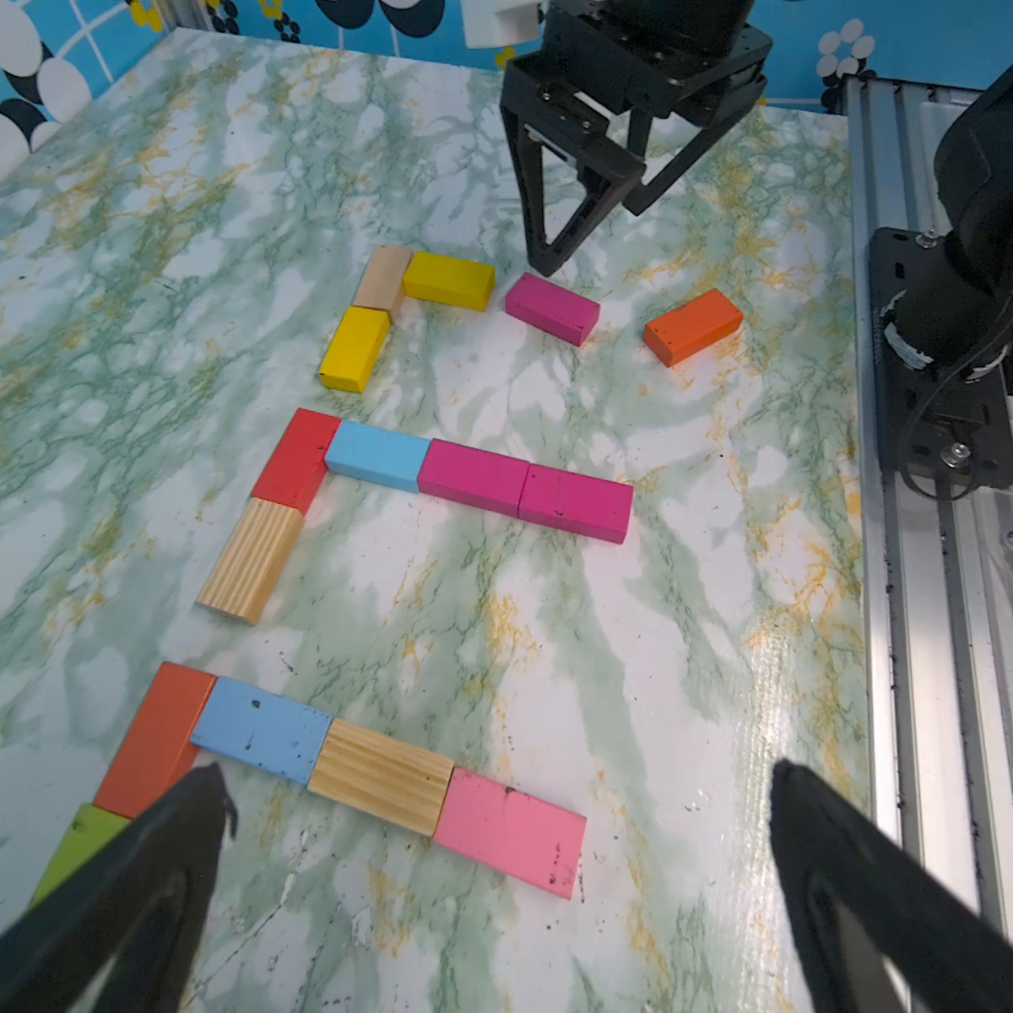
how far apart the plain wood block located at [378, 775] and the magenta block located at [541, 304]
Tell me briefly.
The distance is about 28.3 cm.
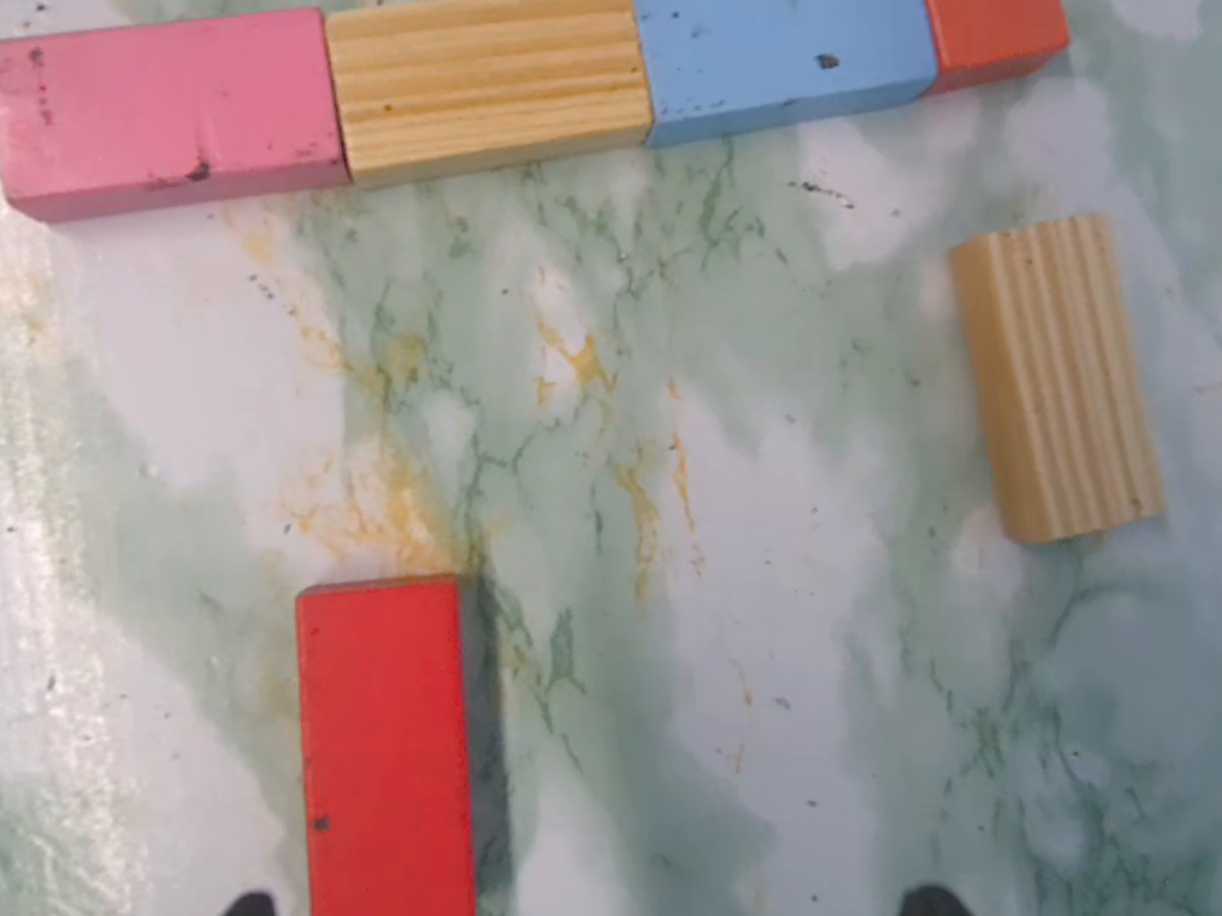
how far apart the pink block located at [186, 112] and the wooden block located at [1036, 277]
Tell me briefly.
The distance is about 17.3 cm.
